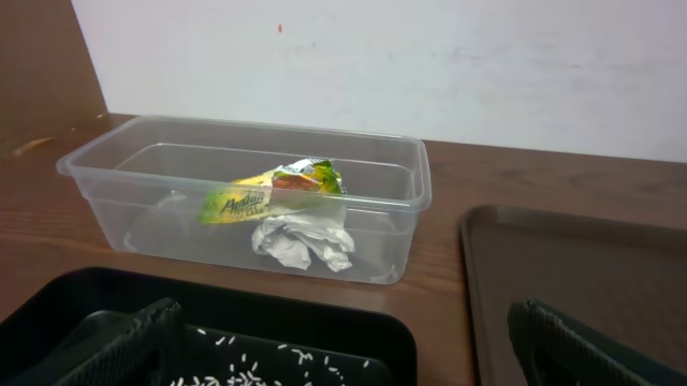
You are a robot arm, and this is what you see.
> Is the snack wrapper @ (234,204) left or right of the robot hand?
Left.
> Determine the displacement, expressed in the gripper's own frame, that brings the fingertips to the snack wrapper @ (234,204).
9.3 cm left, 6.4 cm down, 18.5 cm forward.
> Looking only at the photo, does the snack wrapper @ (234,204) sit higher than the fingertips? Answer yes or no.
Yes.
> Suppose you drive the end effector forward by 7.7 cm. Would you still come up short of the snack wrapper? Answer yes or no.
Yes.
